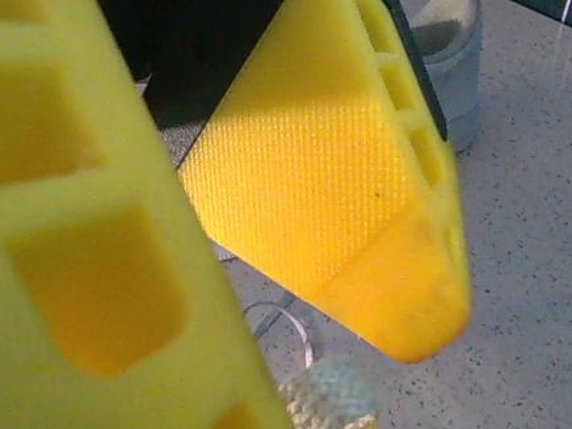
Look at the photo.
Query: What is the true 3D distance from the spot at (331, 26) to the spot at (340, 320)?
A: 4.8 cm
B: 9.0 cm
C: 2.6 cm
Result: A: 4.8 cm
Query: Does the spot at (340, 320) or the spot at (436, 378) sit farther from the camera?
A: the spot at (340, 320)
B: the spot at (436, 378)
Result: B: the spot at (436, 378)
Query: In terms of distance from the camera, by what margin does the spot at (427, 37) exceed the spot at (453, 215)?
A: 4.6 cm
B: 8.6 cm
C: 16.1 cm
D: 30.2 cm
Result: D: 30.2 cm
Query: distance camera the spot at (331, 26)
A: 7.9 cm
B: 16.9 cm
C: 3.7 cm
Result: A: 7.9 cm
Query: The spot at (231, 83) — depth?
A: 4.6 cm
B: 36.2 cm
C: 18.2 cm
D: 9.2 cm
Result: D: 9.2 cm
